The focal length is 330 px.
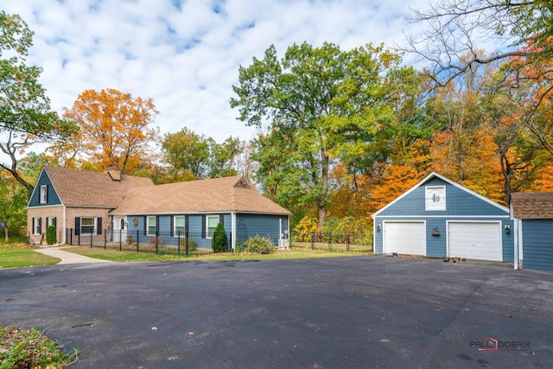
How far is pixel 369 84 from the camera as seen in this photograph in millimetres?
27594

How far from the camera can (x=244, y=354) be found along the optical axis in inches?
177

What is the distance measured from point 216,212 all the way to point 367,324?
15.5 m

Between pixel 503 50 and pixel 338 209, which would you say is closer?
pixel 503 50

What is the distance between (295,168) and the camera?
29.4 metres

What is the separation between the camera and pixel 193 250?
20.6 meters

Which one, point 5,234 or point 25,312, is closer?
point 25,312

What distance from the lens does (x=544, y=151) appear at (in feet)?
70.8

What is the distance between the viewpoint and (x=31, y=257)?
54.7ft

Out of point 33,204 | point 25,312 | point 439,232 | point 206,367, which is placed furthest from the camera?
point 33,204

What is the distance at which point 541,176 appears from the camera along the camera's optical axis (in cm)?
2233

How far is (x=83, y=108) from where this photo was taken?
33531 mm

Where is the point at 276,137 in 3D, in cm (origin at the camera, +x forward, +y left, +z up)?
(3077, 4, 432)

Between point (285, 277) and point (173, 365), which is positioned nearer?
point (173, 365)

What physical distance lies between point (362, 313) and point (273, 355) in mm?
2728

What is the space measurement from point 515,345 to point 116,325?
6427mm

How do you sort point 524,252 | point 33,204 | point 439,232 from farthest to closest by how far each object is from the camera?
point 33,204 → point 439,232 → point 524,252

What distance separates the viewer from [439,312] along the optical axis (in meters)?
6.70

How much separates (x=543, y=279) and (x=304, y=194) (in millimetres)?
19647

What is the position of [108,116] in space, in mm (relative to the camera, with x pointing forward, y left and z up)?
(34656, 17530, 7120)

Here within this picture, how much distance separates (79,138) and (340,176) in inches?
1058

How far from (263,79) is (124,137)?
1701 cm

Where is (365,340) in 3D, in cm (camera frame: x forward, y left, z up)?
(507, -136, -237)
